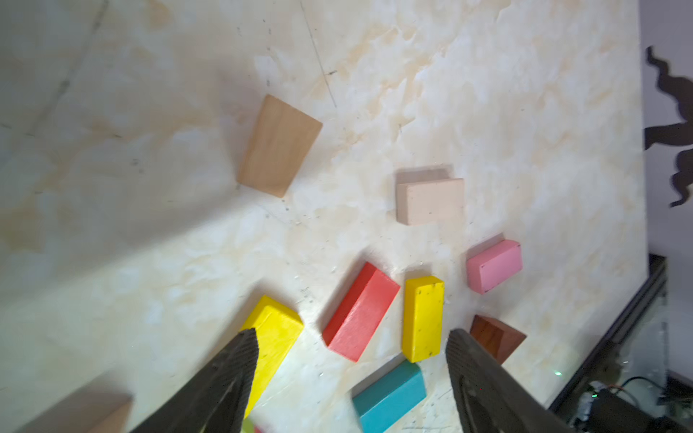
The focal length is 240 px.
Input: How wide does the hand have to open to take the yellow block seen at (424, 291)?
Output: Roughly 32 mm.
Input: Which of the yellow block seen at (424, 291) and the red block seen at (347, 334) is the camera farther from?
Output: The yellow block.
